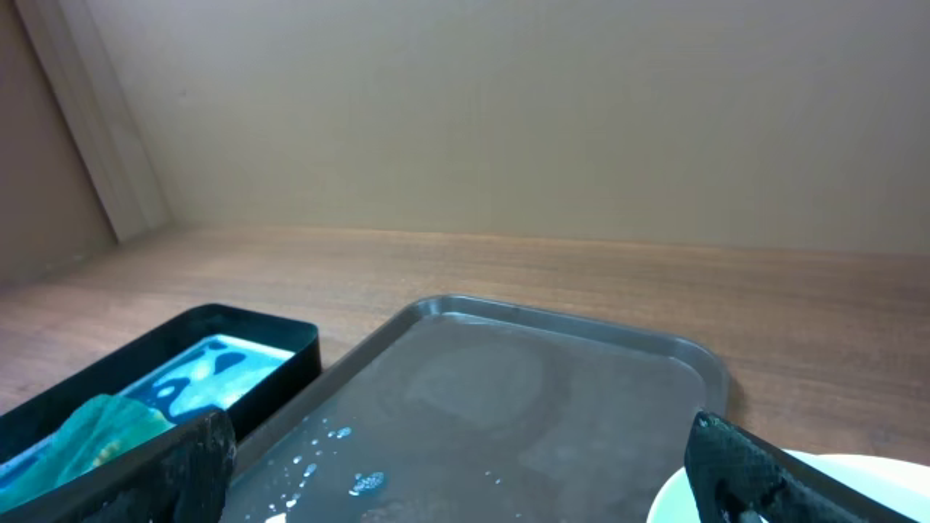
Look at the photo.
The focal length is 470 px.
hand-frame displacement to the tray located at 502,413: right by 3.0 centimeters / down by 18.1 centimeters / forward by 20.3 centimeters
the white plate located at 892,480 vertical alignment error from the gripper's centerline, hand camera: down by 13.7 centimeters
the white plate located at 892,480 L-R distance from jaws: right by 22.7 centimeters
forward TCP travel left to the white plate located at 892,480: 10.6 centimeters
